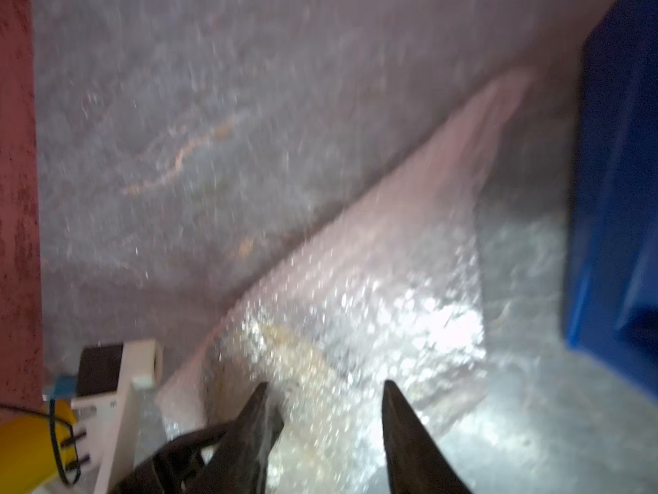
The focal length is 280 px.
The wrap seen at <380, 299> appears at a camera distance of 198 mm.
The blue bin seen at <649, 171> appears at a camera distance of 96 mm.
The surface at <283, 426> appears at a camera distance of 232 mm.
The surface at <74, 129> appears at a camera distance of 352 mm.
